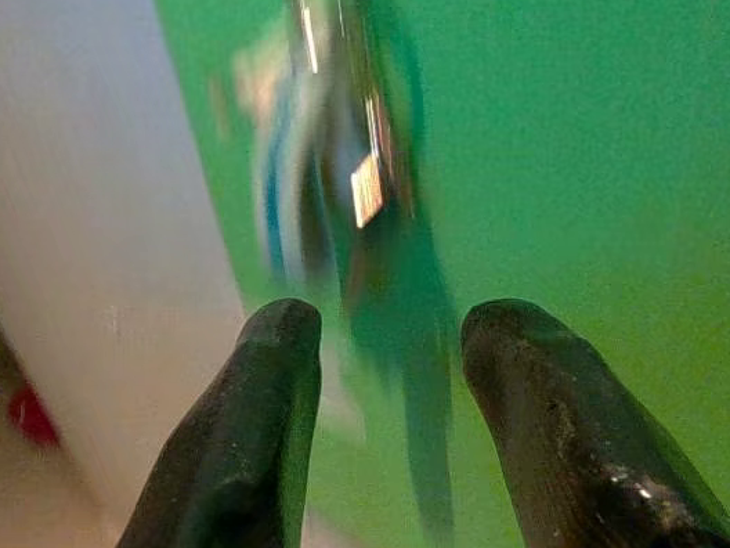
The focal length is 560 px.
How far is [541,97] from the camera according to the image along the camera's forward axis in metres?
0.098

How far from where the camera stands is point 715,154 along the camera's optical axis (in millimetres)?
87

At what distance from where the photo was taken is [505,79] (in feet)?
0.328

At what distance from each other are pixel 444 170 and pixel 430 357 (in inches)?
1.93

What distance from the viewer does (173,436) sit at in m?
0.068

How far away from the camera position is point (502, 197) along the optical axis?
0.363ft

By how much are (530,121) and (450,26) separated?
0.022m

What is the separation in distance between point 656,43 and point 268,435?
79mm

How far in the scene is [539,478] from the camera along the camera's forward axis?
73 millimetres

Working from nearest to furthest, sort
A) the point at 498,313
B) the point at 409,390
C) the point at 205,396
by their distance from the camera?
the point at 205,396 → the point at 498,313 → the point at 409,390

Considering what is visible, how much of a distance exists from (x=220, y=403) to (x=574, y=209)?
72 mm

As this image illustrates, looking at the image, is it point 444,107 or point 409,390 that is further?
point 409,390

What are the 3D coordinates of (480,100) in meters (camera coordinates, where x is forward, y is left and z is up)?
(0.104, -0.021, 0.032)

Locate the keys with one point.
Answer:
[328, 159]

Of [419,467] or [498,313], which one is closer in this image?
[498,313]

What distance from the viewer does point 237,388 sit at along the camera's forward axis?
0.234 feet

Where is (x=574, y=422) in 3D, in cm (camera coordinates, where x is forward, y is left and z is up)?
(6.5, -2.4, -1.7)

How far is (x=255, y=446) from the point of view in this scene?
0.063m
